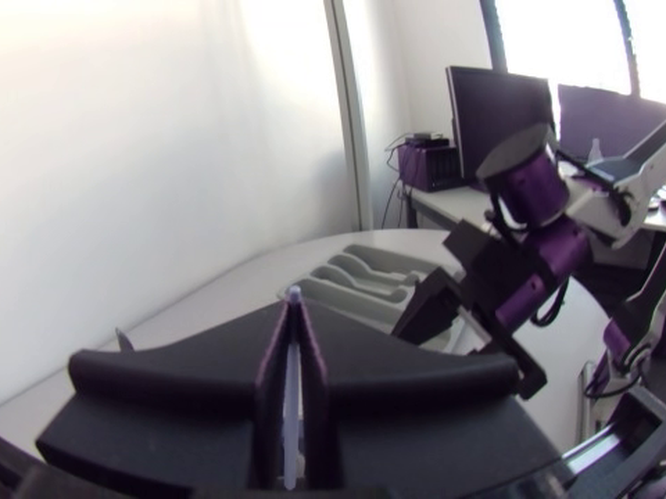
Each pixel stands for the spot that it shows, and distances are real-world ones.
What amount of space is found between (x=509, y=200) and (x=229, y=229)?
795 mm

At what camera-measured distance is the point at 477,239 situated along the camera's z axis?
0.195 metres

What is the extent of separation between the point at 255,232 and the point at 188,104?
44.2 cm

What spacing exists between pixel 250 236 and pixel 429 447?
95.0 centimetres

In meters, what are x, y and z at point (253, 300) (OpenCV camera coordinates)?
(-0.186, 0.122, 0.721)

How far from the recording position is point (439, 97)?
1.897 metres

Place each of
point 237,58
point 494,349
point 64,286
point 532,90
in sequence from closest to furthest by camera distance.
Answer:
point 494,349
point 64,286
point 237,58
point 532,90

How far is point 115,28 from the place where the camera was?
0.450 metres

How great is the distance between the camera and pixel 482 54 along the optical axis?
1633 mm

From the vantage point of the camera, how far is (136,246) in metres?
0.630

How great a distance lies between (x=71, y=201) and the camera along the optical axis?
0.477 m

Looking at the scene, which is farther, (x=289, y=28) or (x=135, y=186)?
(x=289, y=28)

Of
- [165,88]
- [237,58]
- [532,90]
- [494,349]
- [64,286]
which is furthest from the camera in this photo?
[532,90]

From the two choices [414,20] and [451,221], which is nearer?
[451,221]

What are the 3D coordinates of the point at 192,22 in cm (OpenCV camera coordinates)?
(-35.9, -60.6, 61.6)

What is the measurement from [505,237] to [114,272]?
0.728 meters

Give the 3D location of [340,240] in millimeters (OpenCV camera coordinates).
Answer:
(24, -28, 993)

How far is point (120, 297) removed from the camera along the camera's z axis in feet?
1.982

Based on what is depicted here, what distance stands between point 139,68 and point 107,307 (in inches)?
22.38

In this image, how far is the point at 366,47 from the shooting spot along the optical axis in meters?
1.459

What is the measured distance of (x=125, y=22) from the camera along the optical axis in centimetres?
46.5

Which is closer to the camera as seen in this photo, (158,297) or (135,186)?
(135,186)

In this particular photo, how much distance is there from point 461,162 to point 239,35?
0.923 m
